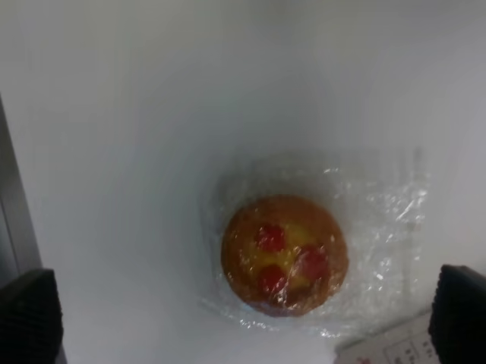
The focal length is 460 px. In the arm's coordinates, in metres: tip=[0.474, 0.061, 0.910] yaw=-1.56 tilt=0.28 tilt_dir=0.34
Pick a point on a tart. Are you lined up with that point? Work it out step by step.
Tart: pixel (285, 254)
Where the gripper would land: (264, 201)
Error right in the image ≈ 0.013 m
Error up in the image ≈ -0.028 m
Image right, in the arm's axes = (cos(yaw), sin(yaw)) = (cos(-1.56), sin(-1.56)) = (0.011, -1.000)
Image up, in the arm's axes = (-sin(yaw), cos(yaw)) = (1.000, 0.011)
Move = error right · image right + error up · image up = 0.013 · (0.011, -1.000) + (-0.028) · (1.000, 0.011) = (-0.028, -0.013) m
New position = tip + move = (0.474, 0.061) + (-0.028, -0.013) = (0.446, 0.048) m
Distance to move = √((-0.028)² + (-0.013)²) = 0.031 m
Lined up (within 0.02 m)? 0.031 ≥ 0.02, so no
